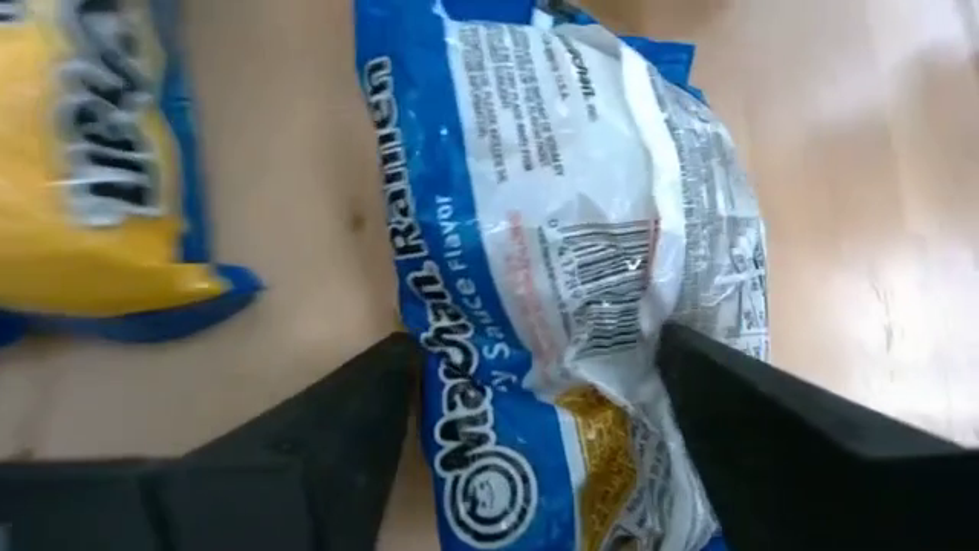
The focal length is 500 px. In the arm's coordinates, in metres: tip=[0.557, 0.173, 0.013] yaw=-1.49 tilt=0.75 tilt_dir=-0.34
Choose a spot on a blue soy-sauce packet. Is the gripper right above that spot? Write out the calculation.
Blue soy-sauce packet: at (612, 260)
Where the gripper would land: (538, 361)
Error right in the picture ≈ 0.002 m
Error up in the picture ≈ 0.015 m
Picture right, in the arm's axes = (cos(yaw), sin(yaw)) = (cos(-1.49), sin(-1.49)) = (0.081, -0.997)
Picture up, in the arm's axes = (-sin(yaw), cos(yaw)) = (0.997, 0.081)
Move = error right · picture right + error up · picture up = 0.002 · (0.081, -0.997) + 0.015 · (0.997, 0.081) = (0.015, -0.001) m
New position = tip + move = (0.557, 0.173) + (0.015, -0.001) = (0.572, 0.172) m
Length of the move = √(0.015² + (-0.001)²) = 0.015 m
Lined up (within 0.02 m)? 0.015 < 0.02, so yes
